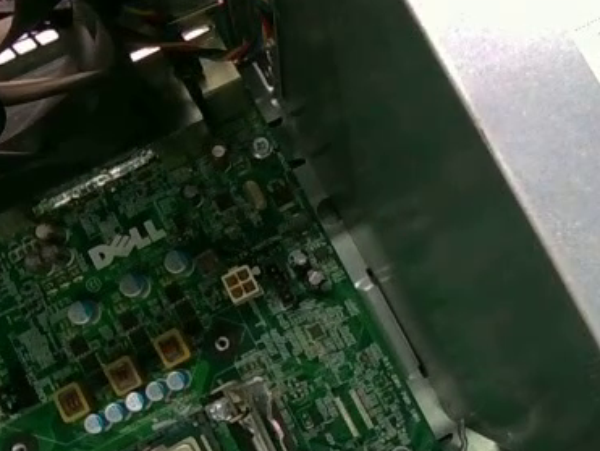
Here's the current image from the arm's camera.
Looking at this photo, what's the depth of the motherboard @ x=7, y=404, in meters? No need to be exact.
Somewhere near 0.22 meters.
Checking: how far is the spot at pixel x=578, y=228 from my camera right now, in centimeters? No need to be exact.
Estimated at 9 centimeters.
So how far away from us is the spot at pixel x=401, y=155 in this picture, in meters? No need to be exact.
Approximately 0.13 meters.
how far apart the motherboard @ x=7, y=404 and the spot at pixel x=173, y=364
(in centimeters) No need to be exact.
6 centimeters or so.
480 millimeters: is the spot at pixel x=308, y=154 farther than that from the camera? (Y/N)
N.
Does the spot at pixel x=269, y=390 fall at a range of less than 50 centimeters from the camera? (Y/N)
Y.
